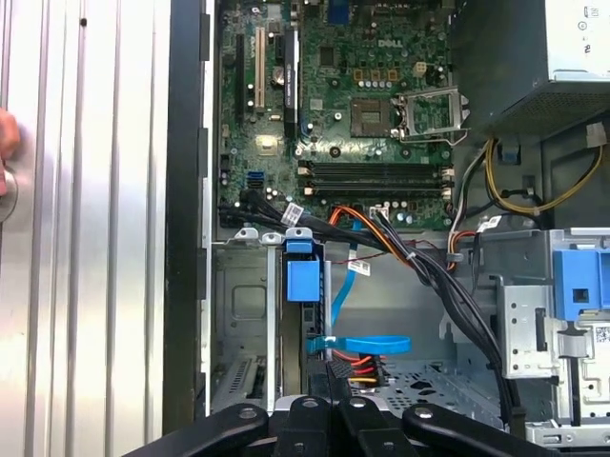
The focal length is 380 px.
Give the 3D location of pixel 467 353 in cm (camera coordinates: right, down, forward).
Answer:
(16.5, 12.0, 37.7)

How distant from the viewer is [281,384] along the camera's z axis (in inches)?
9.85

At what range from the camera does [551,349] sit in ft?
0.822

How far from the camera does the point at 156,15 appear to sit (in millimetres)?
421

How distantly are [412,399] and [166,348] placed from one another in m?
0.216

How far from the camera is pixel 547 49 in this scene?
268 mm

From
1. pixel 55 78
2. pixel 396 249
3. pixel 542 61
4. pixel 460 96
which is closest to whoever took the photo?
pixel 542 61

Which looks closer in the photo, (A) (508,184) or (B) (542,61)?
(B) (542,61)

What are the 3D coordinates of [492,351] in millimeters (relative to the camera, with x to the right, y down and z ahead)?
(140, 87, 278)

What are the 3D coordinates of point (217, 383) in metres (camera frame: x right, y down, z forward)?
(-0.073, 0.128, 0.322)

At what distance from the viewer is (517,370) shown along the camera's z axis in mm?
248

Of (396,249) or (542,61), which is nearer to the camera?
(542,61)

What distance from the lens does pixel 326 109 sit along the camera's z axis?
0.403m

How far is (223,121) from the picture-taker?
1.299 feet

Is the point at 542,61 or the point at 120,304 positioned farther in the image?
the point at 120,304

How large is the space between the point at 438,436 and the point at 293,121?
28.1 cm

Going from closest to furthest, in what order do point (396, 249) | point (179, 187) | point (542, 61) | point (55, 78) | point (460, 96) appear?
point (179, 187), point (542, 61), point (396, 249), point (460, 96), point (55, 78)

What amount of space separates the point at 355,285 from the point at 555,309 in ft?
0.643

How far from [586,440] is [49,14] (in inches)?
24.81

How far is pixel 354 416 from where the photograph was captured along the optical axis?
0.356ft

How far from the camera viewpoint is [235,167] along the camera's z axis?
39.3cm

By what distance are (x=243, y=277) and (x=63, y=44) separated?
0.328 metres

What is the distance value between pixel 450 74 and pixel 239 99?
23.2 centimetres
